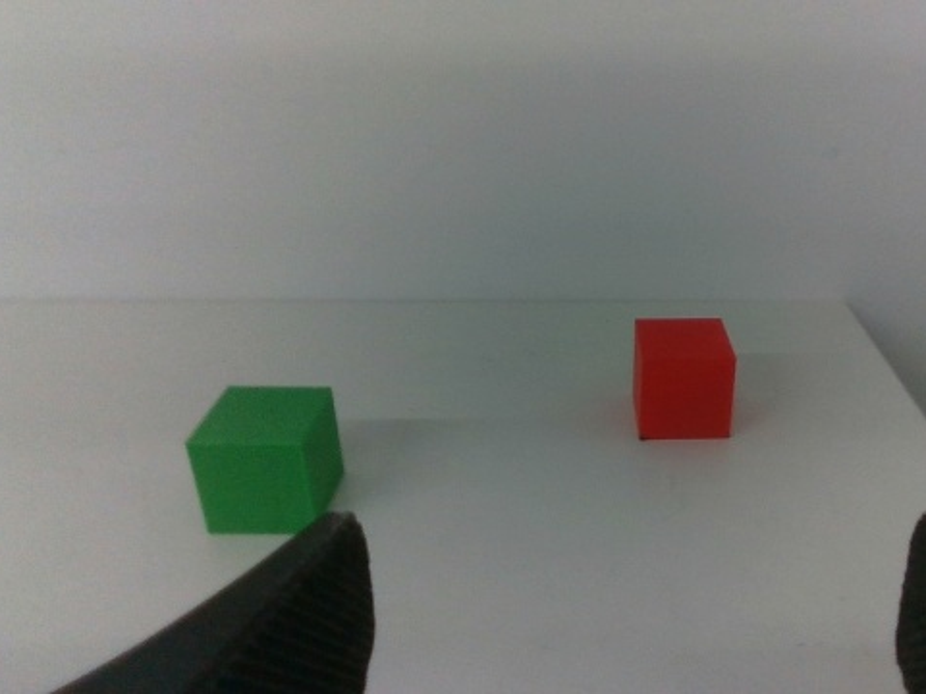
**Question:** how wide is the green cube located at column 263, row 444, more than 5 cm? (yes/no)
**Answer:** yes

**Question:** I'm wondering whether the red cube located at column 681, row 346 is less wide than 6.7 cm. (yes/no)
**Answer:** yes

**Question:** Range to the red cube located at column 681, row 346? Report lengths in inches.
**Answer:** The red cube located at column 681, row 346 sits about 18.7 in away.

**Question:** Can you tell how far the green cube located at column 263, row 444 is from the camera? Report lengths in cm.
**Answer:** 38.9 cm, roughly.

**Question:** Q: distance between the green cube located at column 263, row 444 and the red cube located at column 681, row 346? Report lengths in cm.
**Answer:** Estimated: 21.7 cm.

